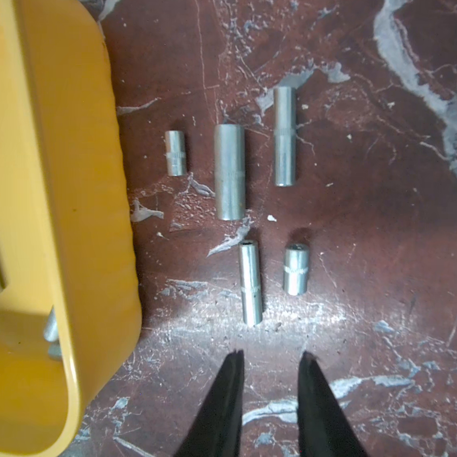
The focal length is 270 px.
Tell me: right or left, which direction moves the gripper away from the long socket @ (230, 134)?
right
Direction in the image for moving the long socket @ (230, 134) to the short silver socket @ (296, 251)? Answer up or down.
down
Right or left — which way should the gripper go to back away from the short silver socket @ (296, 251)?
left
